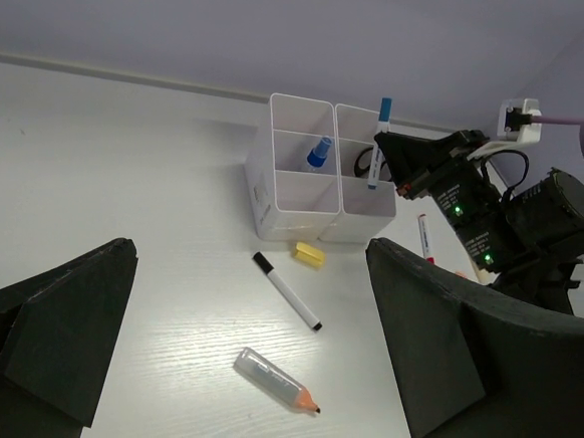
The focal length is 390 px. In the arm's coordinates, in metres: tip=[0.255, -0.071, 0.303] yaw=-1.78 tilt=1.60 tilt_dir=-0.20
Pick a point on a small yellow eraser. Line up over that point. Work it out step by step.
Small yellow eraser: at (308, 254)
Spot straight below the gripper: (153, 418)
Error right in the image ≈ 0.165 m
Error up in the image ≈ 0.205 m
Image right, in the arm's axes = (cos(yaw), sin(yaw)) = (cos(-1.78), sin(-1.78)) = (-0.208, -0.978)
Image up, in the arm's axes = (-sin(yaw), cos(yaw)) = (0.978, -0.208)
Move = error right × image right + error up × image up = 0.165 × (-0.208, -0.978) + 0.205 × (0.978, -0.208) = (0.166, -0.204) m
Goal = tip + move = (0.255, -0.071) + (0.166, -0.204) = (0.421, -0.275) m
Distance to move = √(0.166² + (-0.204)²) = 0.263 m
Lined up to begin with (within 0.02 m)? 0.263 ≥ 0.02, so no
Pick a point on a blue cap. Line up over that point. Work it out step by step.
Blue cap: at (317, 157)
Spot straight below the gripper: (153, 418)
Error right in the image ≈ 0.143 m
Error up in the image ≈ 0.290 m
Image right, in the arm's axes = (cos(yaw), sin(yaw)) = (cos(-1.78), sin(-1.78)) = (-0.208, -0.978)
Image up, in the arm's axes = (-sin(yaw), cos(yaw)) = (0.978, -0.208)
Move = error right × image right + error up × image up = 0.143 × (-0.208, -0.978) + 0.290 × (0.978, -0.208) = (0.254, -0.200) m
Goal = tip + move = (0.255, -0.071) + (0.254, -0.200) = (0.509, -0.271) m
Distance to move = √(0.254² + (-0.200)²) = 0.323 m
Lined up to begin with (within 0.02 m)? 0.323 ≥ 0.02, so no
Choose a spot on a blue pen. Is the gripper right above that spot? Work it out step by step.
Blue pen: at (370, 176)
Spot straight below the gripper: (153, 418)
Error right in the image ≈ 0.234 m
Error up in the image ≈ 0.300 m
Image right, in the arm's axes = (cos(yaw), sin(yaw)) = (cos(-1.78), sin(-1.78)) = (-0.208, -0.978)
Image up, in the arm's axes = (-sin(yaw), cos(yaw)) = (0.978, -0.208)
Move = error right × image right + error up × image up = 0.234 × (-0.208, -0.978) + 0.300 × (0.978, -0.208) = (0.245, -0.291) m
Goal = tip + move = (0.255, -0.071) + (0.245, -0.291) = (0.500, -0.362) m
Distance to move = √(0.245² + (-0.291)²) = 0.380 m
Lined up (within 0.02 m)? 0.380 ≥ 0.02, so no
